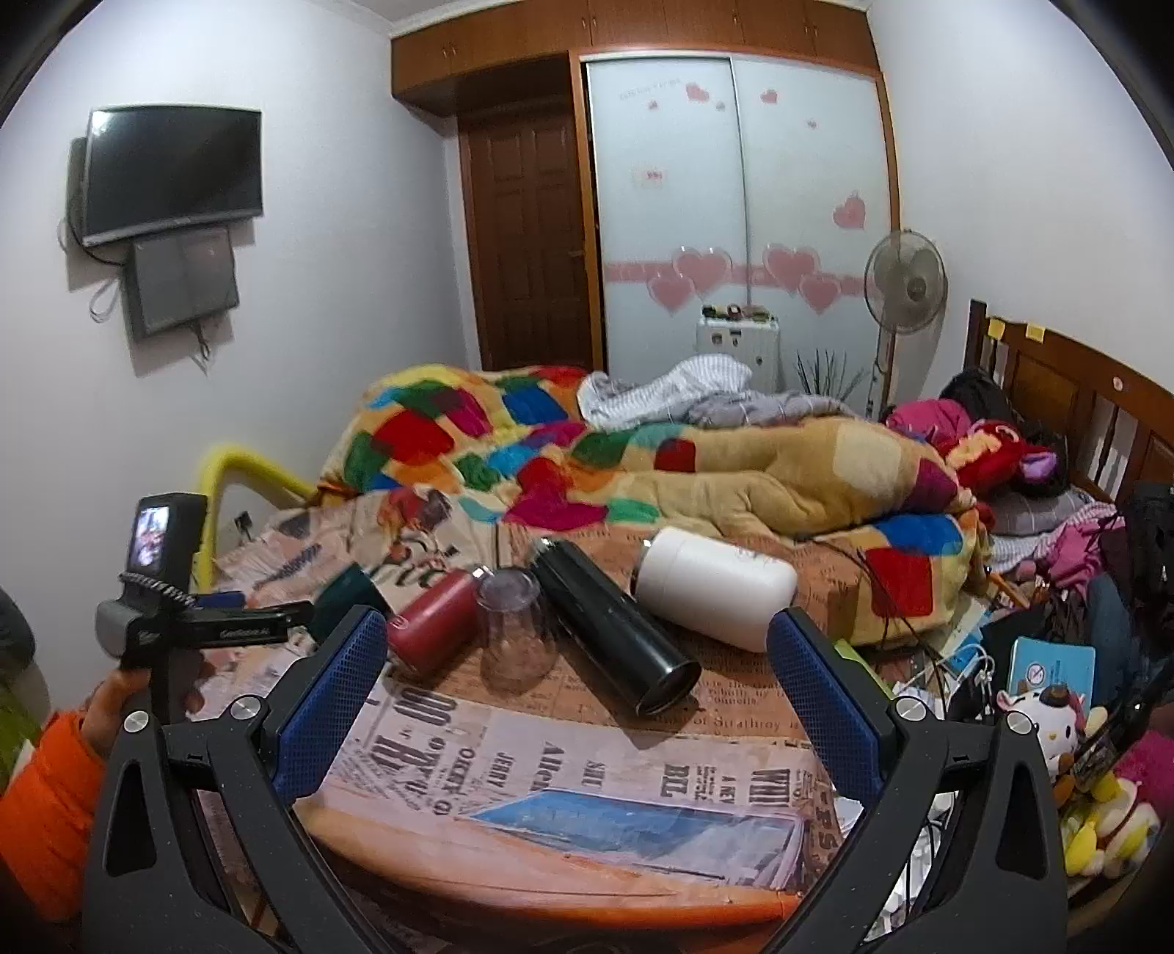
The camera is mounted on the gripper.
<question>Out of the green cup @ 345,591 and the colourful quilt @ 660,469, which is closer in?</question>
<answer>The green cup</answer>
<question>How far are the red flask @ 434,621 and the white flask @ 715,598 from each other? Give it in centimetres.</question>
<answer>24 centimetres</answer>
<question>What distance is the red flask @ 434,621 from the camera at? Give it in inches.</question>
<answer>15 inches</answer>
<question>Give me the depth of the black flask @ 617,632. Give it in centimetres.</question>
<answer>34 centimetres</answer>
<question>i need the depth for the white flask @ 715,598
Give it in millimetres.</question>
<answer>352 millimetres</answer>
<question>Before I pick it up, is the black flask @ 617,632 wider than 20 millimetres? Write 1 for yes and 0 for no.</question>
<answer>1</answer>
